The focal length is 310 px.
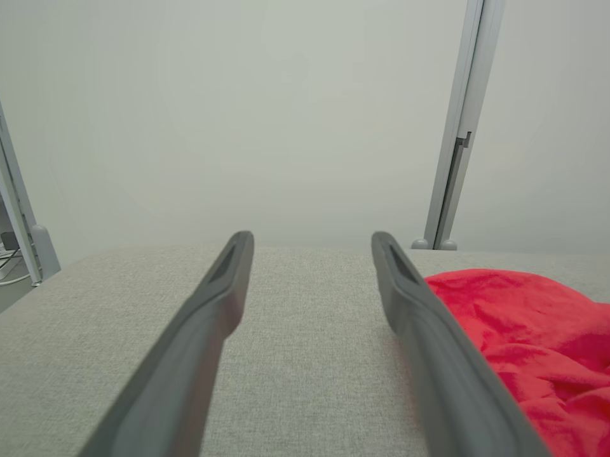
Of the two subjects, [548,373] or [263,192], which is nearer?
[548,373]

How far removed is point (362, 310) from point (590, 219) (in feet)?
2.466

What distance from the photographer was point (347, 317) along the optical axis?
0.312 m

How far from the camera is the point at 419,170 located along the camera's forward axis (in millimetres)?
684

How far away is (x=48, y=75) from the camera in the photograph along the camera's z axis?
2.122ft

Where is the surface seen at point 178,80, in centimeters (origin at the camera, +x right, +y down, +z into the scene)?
(-25.7, -30.1, 63.6)

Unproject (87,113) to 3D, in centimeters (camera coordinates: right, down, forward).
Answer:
(-46.9, -24.8, 67.7)

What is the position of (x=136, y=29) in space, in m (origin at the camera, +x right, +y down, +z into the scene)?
(-0.326, -0.387, 0.599)

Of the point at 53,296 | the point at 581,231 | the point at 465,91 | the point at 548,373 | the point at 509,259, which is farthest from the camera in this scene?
the point at 581,231

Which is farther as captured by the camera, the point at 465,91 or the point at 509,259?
the point at 465,91

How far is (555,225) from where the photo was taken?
72.1 cm

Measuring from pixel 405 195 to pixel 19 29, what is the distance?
2.866ft

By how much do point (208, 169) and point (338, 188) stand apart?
0.299 metres

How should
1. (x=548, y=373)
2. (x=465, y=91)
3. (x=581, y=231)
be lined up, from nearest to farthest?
(x=548, y=373)
(x=465, y=91)
(x=581, y=231)

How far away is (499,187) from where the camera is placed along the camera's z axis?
69.1 centimetres

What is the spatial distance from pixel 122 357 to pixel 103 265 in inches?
8.12

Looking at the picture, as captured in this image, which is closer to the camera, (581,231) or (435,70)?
(435,70)

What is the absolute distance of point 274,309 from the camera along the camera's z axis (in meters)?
0.327

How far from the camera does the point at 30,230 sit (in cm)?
82.2

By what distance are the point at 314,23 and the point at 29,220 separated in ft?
2.772

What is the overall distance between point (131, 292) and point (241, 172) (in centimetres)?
40.6

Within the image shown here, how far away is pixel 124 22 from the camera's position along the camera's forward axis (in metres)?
0.595

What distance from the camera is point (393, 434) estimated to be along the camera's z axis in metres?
0.209
